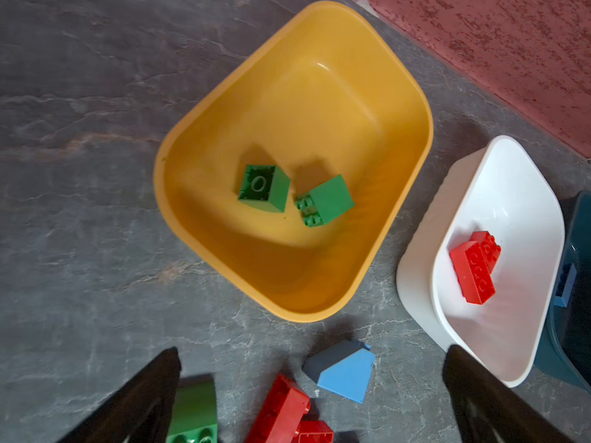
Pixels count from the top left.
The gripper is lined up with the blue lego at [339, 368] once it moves 1.0 inches right and 5.0 inches down.
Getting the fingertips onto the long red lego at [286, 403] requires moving 0.7 inches left, 5.0 inches down and 2.3 inches forward.
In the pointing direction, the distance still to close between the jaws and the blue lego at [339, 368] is 3.3 inches.
